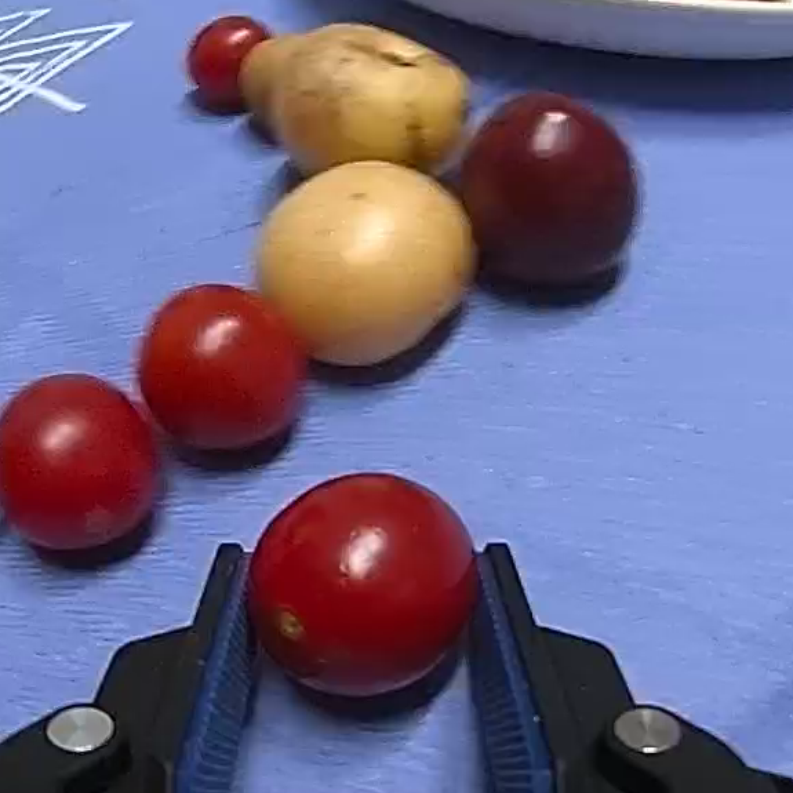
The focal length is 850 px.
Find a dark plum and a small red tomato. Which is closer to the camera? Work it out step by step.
Dark plum: at (545, 184), depth ≈ 16.1 cm
Small red tomato: at (225, 59), depth ≈ 23.1 cm
Depths: 16.1 < 23.1
Closer to the camera: dark plum
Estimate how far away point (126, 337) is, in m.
0.183
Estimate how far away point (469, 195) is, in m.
0.172
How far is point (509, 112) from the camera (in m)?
0.169
